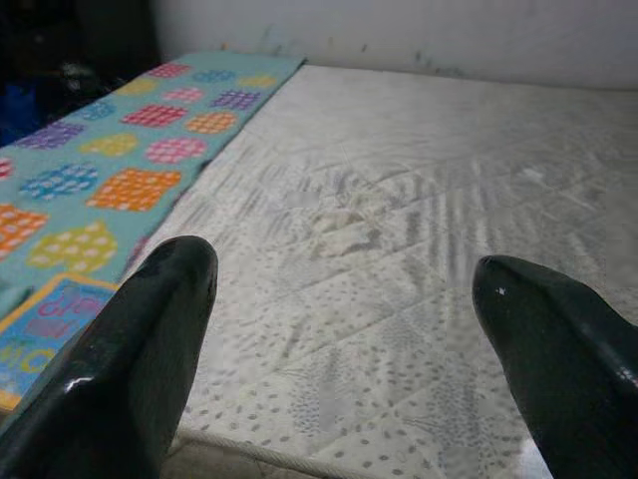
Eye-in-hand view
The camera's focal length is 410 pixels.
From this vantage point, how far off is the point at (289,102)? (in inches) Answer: About 44.9 in from the camera.
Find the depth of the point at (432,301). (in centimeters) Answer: Around 55.1 cm.
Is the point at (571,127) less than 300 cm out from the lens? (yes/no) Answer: Yes.
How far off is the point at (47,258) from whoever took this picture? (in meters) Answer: About 0.605 m.
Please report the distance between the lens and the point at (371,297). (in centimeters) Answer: 55.5 cm or so.
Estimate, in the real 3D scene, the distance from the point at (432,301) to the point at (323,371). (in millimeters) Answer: I get 184 mm.
